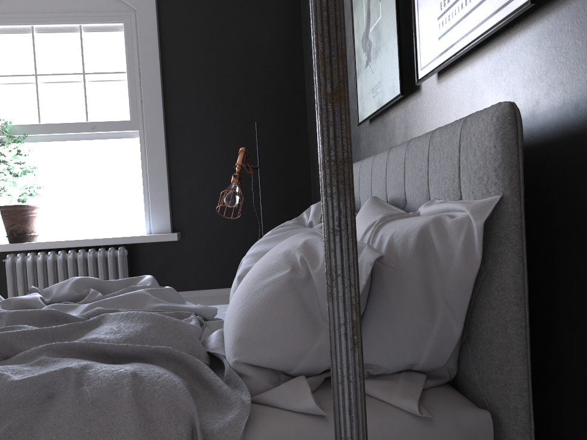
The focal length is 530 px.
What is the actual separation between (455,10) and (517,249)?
838 mm

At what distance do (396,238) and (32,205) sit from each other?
4226mm

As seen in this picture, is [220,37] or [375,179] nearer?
[375,179]

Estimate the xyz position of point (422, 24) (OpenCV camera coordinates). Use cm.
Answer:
(47, -71, 192)

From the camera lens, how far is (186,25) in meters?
5.14

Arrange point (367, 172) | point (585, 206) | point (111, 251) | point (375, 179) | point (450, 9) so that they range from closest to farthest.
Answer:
1. point (585, 206)
2. point (450, 9)
3. point (375, 179)
4. point (367, 172)
5. point (111, 251)

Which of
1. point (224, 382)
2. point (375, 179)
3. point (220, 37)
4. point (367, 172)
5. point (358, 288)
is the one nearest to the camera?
point (358, 288)

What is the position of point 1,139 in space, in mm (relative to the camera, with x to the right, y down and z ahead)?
(-2556, -702, 4631)

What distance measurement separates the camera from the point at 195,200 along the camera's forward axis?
5177mm

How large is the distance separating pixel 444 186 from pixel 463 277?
1.04 feet

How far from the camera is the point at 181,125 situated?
16.9ft

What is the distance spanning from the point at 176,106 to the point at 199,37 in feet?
2.32

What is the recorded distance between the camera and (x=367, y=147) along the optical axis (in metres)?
3.01

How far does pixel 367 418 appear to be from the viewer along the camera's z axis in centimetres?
123

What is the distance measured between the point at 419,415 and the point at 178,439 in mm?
547

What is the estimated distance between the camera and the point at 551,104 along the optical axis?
126cm

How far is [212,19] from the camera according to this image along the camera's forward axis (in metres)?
5.17

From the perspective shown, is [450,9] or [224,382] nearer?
[224,382]

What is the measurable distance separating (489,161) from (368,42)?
5.25 feet

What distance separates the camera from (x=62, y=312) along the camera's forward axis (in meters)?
1.97

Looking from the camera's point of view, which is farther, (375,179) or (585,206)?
(375,179)

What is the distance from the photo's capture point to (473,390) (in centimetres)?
137

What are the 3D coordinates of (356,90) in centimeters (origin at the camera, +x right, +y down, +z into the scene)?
(35, -72, 296)
